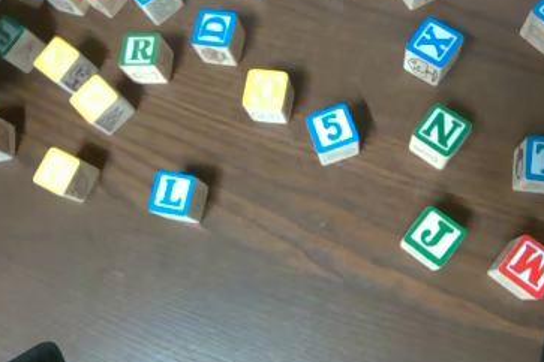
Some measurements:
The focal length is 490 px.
Question: If your eyes travel down the frame, which of the yellow cube near (267, 99) or the green-edged cube near (433, 238) is the final one they meet?
Answer: The green-edged cube.

Question: Taking horizontal pixel position as a number rising toward the right, does the yellow cube near (267, 99) score higher than the green-edged cube near (433, 238)?
Answer: No.

Question: In a mirrored, selfie-style preview of this shot, which way from the yellow cube near (267, 99) is the green-edged cube near (433, 238): left or right?
Answer: Left.

